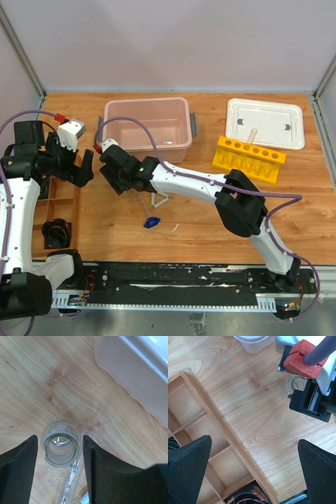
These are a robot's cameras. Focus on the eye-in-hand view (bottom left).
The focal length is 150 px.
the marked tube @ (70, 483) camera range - 22.7 cm
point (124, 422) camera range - 22.7 cm
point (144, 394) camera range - 16.0 cm
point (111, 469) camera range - 6.7 cm
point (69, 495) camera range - 22.9 cm
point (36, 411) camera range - 20.7 cm
